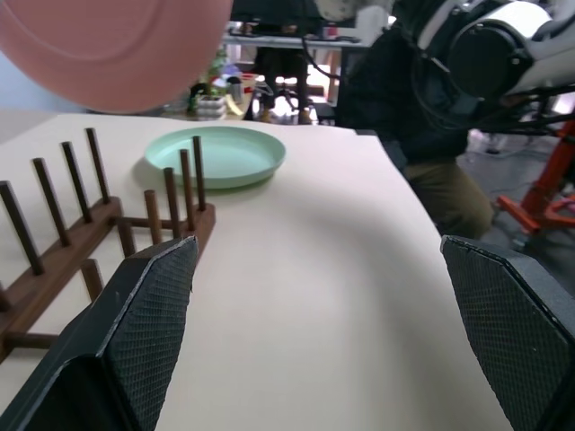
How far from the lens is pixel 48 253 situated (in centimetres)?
29.3

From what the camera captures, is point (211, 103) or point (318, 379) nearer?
point (318, 379)

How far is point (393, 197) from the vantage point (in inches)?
17.79

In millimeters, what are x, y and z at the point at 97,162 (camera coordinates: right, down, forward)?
(-173, -51, 323)

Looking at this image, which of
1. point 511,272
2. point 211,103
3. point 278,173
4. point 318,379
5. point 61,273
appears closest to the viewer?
point 511,272

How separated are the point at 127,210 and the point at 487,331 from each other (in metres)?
0.38

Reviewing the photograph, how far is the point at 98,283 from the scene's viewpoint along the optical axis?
179 mm

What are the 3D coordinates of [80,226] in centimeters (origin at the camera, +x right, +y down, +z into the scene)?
(-19.3, 0.9, 32.9)

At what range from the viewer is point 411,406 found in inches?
8.32

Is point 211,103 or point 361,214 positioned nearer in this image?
point 361,214

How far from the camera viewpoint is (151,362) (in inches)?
2.79

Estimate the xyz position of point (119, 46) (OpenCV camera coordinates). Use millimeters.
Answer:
(-118, -122, 249)

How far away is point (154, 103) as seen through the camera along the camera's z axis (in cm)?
27.5

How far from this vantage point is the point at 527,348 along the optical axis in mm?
67

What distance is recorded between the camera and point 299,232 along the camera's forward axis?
0.37 m

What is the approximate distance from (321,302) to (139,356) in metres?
0.23

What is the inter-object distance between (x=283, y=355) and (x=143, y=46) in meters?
0.24

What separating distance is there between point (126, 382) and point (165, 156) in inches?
18.63

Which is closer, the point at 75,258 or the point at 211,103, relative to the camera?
the point at 75,258

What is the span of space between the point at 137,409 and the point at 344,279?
0.26 m

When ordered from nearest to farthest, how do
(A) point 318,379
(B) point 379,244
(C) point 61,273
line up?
(A) point 318,379
(C) point 61,273
(B) point 379,244

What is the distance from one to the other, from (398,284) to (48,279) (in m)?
0.28

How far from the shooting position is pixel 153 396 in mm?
70
